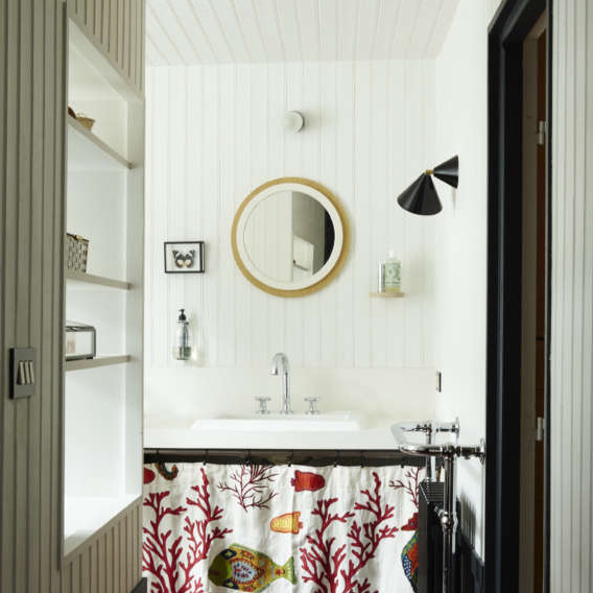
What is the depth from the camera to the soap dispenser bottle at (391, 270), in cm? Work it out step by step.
Edge pixels: (391, 250), (391, 296)
Real span parallel to the image plane ≈ 22.2 cm
Span in pixels = 296 - 250 = 46 px
Focal length ≈ 800 px
Depth = focal length · real span / span in pixels = 800 · 22.2 / 46 = 386.1 cm
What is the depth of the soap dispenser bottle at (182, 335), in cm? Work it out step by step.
Edge pixels: (183, 308), (183, 362)
Real span parallel to the image plane ≈ 26.7 cm
Span in pixels = 362 - 308 = 54 px
Depth = focal length · real span / span in pixels = 800 · 26.7 / 54 = 395.6 cm
